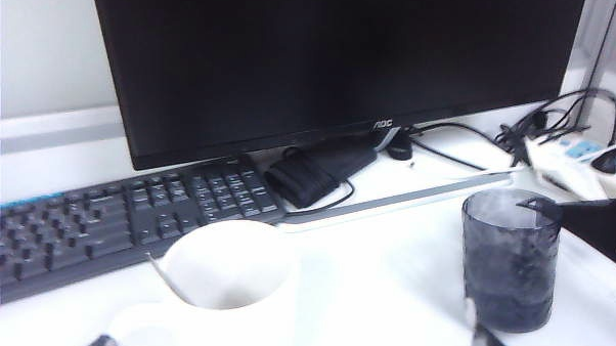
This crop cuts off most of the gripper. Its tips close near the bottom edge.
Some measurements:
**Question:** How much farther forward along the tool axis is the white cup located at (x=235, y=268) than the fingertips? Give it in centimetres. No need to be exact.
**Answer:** Moving straight along its axis, the tool tip reaches the level of the white cup located at (x=235, y=268) after 20 centimetres.

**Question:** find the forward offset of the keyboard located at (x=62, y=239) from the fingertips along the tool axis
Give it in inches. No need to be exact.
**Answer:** The approach-axis offset between the TCP and the keyboard located at (x=62, y=239) is 11 inches.

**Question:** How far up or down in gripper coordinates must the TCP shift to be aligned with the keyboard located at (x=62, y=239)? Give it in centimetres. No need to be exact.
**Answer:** In the gripper frame, the vertical correction needed to align with the keyboard located at (x=62, y=239) is 21 centimetres down.

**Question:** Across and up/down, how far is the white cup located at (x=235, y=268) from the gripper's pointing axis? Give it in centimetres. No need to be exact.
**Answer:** The alignment correction needed for the white cup located at (x=235, y=268) in the end effector's frame is 7 centimetres to the left and 16 centimetres down.

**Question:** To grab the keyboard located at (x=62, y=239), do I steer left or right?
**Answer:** Measured against the claw, the keyboard located at (x=62, y=239) lies left.

